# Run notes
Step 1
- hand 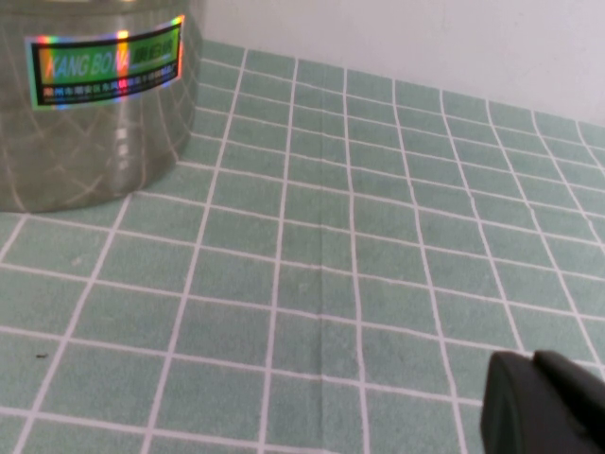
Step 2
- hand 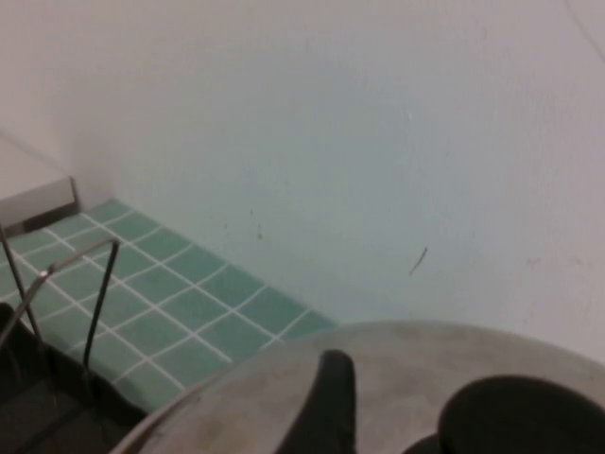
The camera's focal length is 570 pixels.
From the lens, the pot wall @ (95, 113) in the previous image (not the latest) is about 29.5 cm away.
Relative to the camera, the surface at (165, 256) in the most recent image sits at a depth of 52.6 cm.
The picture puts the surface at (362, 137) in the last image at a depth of 39.3 cm.
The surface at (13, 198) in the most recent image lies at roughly 59.8 cm from the camera.
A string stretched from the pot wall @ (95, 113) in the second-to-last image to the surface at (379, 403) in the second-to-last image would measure 20.4 cm.
